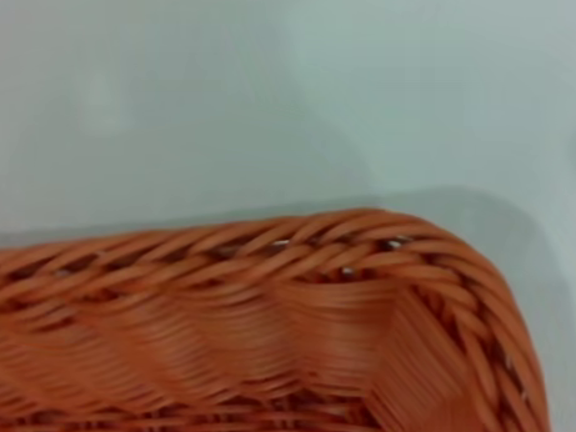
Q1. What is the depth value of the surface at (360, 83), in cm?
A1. I'd estimate 27.4 cm.

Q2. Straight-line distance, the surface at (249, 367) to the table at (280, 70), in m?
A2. They're about 0.109 m apart.

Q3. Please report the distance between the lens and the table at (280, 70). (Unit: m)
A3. 0.277 m or so.

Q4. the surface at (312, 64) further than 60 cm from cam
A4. no

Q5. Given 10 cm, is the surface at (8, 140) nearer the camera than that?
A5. no

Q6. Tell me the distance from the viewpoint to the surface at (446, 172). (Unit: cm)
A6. 26.5 cm, roughly.

